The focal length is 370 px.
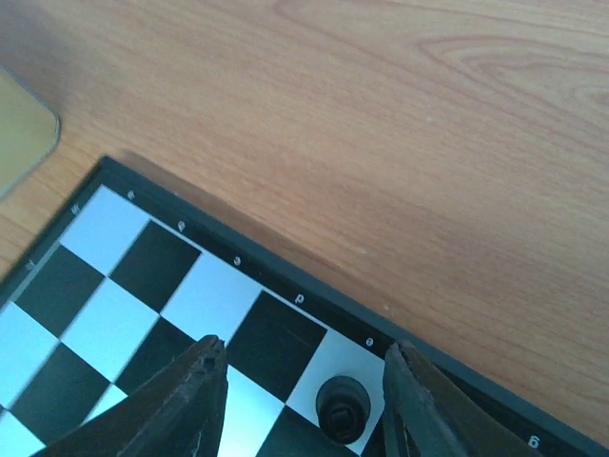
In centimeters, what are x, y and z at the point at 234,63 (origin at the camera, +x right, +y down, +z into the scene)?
(-4.1, -9.5, 21.6)

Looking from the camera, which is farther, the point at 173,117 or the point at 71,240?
the point at 173,117

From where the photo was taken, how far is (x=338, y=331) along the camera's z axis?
0.476ft

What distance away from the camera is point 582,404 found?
14.2cm

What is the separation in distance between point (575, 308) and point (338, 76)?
15.9cm

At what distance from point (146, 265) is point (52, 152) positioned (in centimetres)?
10.5

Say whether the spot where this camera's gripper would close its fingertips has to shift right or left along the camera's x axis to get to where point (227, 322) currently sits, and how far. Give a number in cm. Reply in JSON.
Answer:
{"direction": "left", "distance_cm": 3.2}

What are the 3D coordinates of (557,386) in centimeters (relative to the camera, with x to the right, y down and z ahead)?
(10.0, 6.3, 14.5)

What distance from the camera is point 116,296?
16.0 cm

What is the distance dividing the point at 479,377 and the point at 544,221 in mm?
79

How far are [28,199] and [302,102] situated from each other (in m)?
0.16

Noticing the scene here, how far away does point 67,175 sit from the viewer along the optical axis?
0.666ft

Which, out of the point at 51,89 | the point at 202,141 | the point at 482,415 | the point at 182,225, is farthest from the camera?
the point at 51,89

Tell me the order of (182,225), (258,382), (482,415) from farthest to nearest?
(182,225)
(258,382)
(482,415)

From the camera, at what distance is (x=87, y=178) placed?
0.18 metres

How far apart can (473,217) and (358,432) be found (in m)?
0.11

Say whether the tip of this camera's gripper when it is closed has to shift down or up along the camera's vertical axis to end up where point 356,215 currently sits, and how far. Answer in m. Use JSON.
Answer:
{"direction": "up", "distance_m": 0.038}

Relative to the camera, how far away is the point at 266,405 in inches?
5.48

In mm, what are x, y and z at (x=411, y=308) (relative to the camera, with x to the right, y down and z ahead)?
(46, 36, 161)

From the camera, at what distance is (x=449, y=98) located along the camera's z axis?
0.633 ft

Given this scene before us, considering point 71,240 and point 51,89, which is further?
point 51,89

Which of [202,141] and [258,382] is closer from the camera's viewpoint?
[258,382]

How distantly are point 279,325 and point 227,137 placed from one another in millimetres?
106

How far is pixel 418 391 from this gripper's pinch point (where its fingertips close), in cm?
3.3

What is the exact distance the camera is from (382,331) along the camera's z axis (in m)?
0.14

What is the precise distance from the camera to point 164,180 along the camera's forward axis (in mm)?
195

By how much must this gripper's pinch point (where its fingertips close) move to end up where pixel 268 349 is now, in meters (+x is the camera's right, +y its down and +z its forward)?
(-0.015, 0.016, 0.050)
